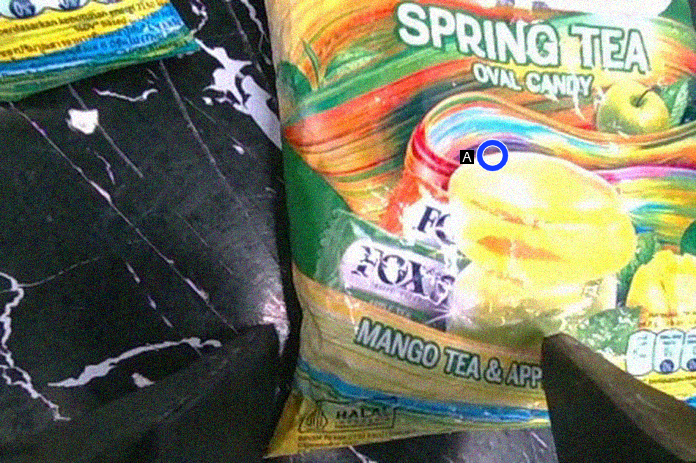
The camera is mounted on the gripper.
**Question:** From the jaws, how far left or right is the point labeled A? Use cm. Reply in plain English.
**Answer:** Measured left/right from the fingertips, the point labeled A sits 2.0 cm to the right.

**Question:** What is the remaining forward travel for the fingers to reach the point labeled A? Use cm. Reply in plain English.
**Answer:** Moving straight along its axis, the tool tip reaches the level of the point labeled A after 3.2 cm.

